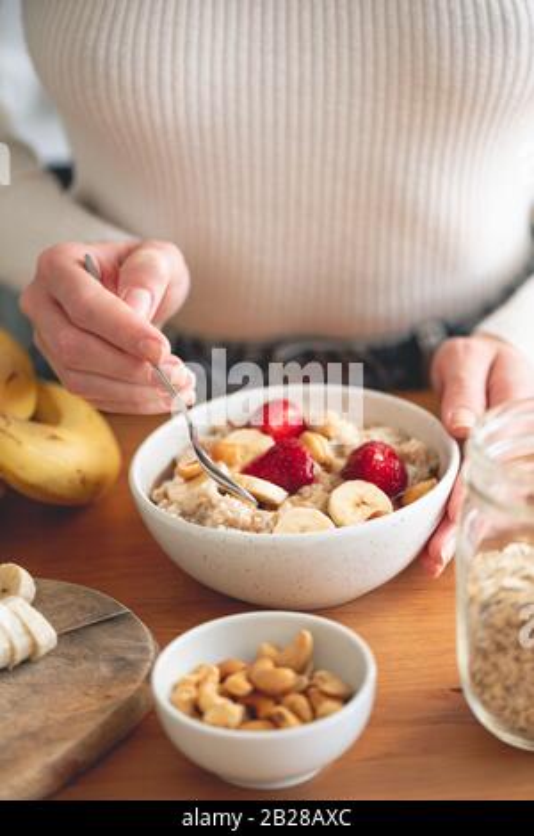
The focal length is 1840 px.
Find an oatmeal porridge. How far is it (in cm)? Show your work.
Location: (301, 475)
Endpoints: (152, 493), (436, 465)
Size in the image = √((436 - 152)² + (493 - 465)²) = 285 px
True size ≈ 14.2 cm
Depth = focal length · true size / size in the image = 1840 · 14.2 / 285 = 91.7 cm
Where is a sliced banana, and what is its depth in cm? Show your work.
Location: (358, 502)
Endpoints: (328, 506), (390, 500)
Size in the image = √((390 - 328)² + (506 - 500)²) = 62 px
True size ≈ 3.0 cm
Depth = focal length · true size / size in the image = 1840 · 3.0 / 62 = 89.0 cm
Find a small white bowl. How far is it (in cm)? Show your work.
Location: (294, 554)
Endpoints: (148, 525), (440, 514)
Size in the image = √((440 - 148)² + (525 - 514)²) = 292 px
True size ≈ 13.7 cm
Depth = focal length · true size / size in the image = 1840 · 13.7 / 292 = 86.3 cm
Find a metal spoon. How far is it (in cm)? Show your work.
Location: (189, 424)
Endpoints: (84, 257), (253, 504)
Size in the image = √((253 - 84)² + (504 - 257)²) = 299 px
True size ≈ 14.9 cm
Depth = focal length · true size / size in the image = 1840 · 14.9 / 299 = 91.7 cm
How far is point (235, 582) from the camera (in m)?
0.869
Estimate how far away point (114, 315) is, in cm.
92.5
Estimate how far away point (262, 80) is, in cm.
104.5
